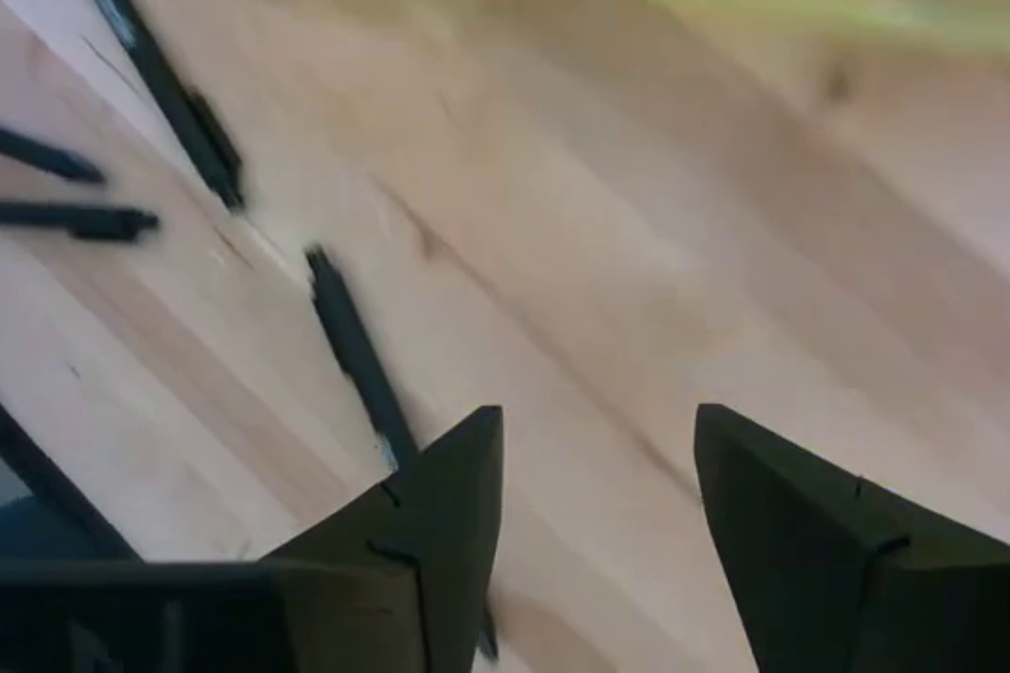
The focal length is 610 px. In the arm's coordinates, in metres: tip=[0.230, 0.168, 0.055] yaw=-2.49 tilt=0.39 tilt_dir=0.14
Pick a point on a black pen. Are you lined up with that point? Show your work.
Black pen: pixel (27, 150)
Going straight down, the gripper lands at: (673, 365)
Gap right in the image: about -0.241 m
Gap up in the image: about 0.067 m
Image right, in the arm's axes = (cos(yaw), sin(yaw)) = (cos(-2.49), sin(-2.49)) = (-0.795, -0.606)
Image up, in the arm's axes = (-sin(yaw), cos(yaw)) = (0.606, -0.795)
Move = gap right * image right + gap up * image up = -0.241 * (-0.795, -0.606) + 0.067 * (0.606, -0.795) = (0.232, 0.093) m
Goal = tip + move = (0.230, 0.168) + (0.232, 0.093) = (0.462, 0.261) m
Length of the move = sqrt(0.232^2 + 0.093^2) = 0.250 m
Lined up (within 0.02 m)? 0.250 >= 0.02, so no
